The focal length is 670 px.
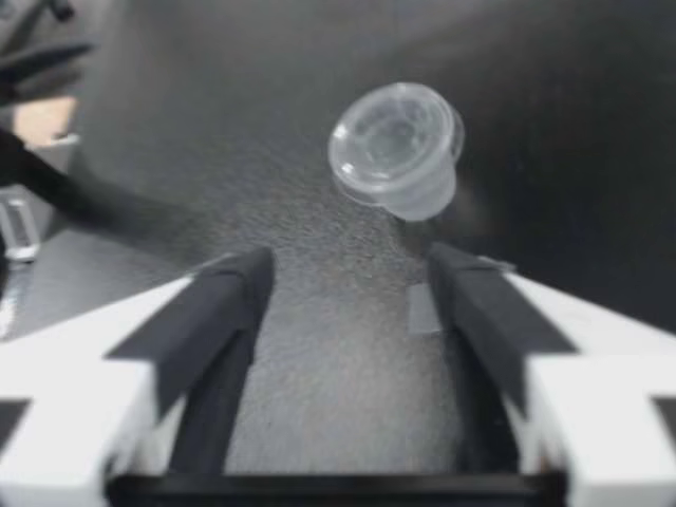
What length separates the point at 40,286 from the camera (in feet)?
1.036

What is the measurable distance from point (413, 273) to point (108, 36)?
286 mm

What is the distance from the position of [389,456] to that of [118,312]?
0.453ft

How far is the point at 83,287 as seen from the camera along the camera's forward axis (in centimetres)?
30.2

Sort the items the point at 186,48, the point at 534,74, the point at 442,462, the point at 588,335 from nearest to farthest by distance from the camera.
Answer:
the point at 588,335 < the point at 442,462 < the point at 534,74 < the point at 186,48

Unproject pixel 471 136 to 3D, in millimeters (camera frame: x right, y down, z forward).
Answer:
(52, -48, 255)

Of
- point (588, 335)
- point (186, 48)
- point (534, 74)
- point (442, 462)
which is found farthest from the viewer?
point (186, 48)

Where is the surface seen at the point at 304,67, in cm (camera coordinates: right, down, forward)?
(-1.4, -9.2, 31.7)

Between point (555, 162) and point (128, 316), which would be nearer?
point (128, 316)

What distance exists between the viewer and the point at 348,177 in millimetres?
223

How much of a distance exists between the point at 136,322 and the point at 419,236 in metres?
0.169

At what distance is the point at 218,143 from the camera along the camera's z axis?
1.032 ft

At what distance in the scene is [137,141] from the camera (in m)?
0.342

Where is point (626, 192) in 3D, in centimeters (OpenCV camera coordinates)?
(9.4, -2.3, 21.7)

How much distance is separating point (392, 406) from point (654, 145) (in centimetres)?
12.2

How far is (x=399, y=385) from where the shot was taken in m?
0.215

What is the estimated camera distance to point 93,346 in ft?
0.246

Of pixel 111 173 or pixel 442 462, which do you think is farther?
pixel 111 173

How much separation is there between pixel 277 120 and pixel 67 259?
0.119m

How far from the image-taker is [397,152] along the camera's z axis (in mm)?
222

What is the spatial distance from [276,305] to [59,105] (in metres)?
0.226

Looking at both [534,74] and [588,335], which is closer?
[588,335]

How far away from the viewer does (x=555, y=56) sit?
0.853ft
